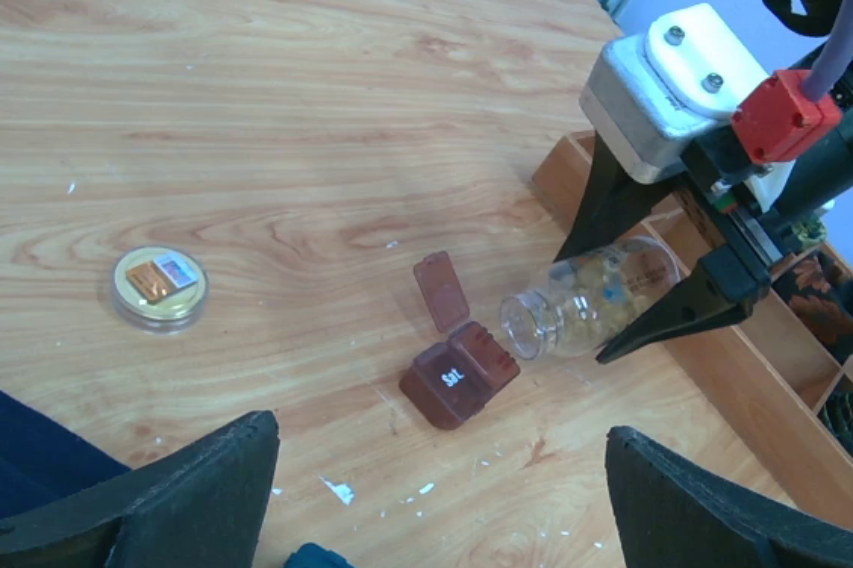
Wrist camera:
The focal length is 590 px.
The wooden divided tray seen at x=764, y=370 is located 32.0 centimeters from the end effector's fingertips.
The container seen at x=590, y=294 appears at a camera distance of 29.3 centimeters.
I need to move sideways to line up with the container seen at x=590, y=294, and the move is 7.1 centimeters right.
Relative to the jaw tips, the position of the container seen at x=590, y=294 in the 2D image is higher.
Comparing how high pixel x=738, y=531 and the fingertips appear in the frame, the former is lower.
